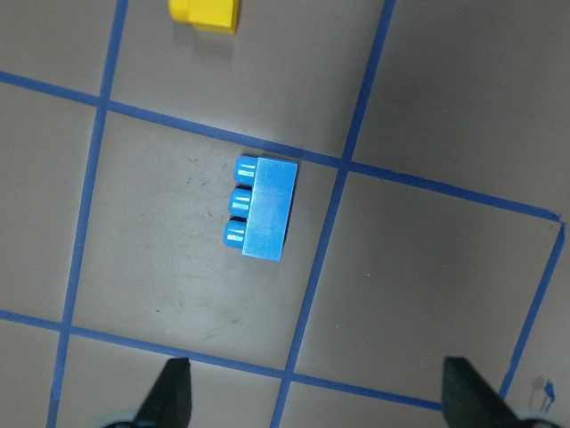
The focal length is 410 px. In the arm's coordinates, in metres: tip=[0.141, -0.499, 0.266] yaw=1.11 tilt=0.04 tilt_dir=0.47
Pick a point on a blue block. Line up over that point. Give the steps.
Blue block: pixel (264, 204)
Spot straight below the gripper: (293, 236)
Gap right in the image ~ -0.029 m
Gap up in the image ~ 0.037 m
Image right, in the arm's axes = (cos(yaw), sin(yaw)) = (cos(1.11), sin(1.11)) = (0.445, 0.896)
Image up, in the arm's axes = (-sin(yaw), cos(yaw)) = (-0.896, 0.445)
Move = gap right * image right + gap up * image up = -0.029 * (0.445, 0.896) + 0.037 * (-0.896, 0.445) = (-0.046, -0.010) m
Goal = tip + move = (0.141, -0.499) + (-0.046, -0.010) = (0.095, -0.509) m
Length of the move = sqrt((-0.046)**2 + (-0.010)**2) = 0.047 m
Lined up already (within 0.02 m)? 0.047 >= 0.02, so no
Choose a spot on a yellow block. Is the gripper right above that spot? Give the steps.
Yellow block: pixel (208, 15)
Spot straight below the gripper: (293, 236)
Gap right in the image ~ -0.073 m
Gap up in the image ~ 0.208 m
Image right, in the arm's axes = (cos(yaw), sin(yaw)) = (cos(1.11), sin(1.11)) = (0.445, 0.896)
Image up, in the arm's axes = (-sin(yaw), cos(yaw)) = (-0.896, 0.445)
Move = gap right * image right + gap up * image up = -0.073 * (0.445, 0.896) + 0.208 * (-0.896, 0.445) = (-0.219, 0.027) m
Goal = tip + move = (0.141, -0.499) + (-0.219, 0.027) = (-0.078, -0.472) m
Length of the move = sqrt((-0.219)**2 + 0.027**2) = 0.221 m
Lined up (within 0.02 m)? 0.221 >= 0.02, so no
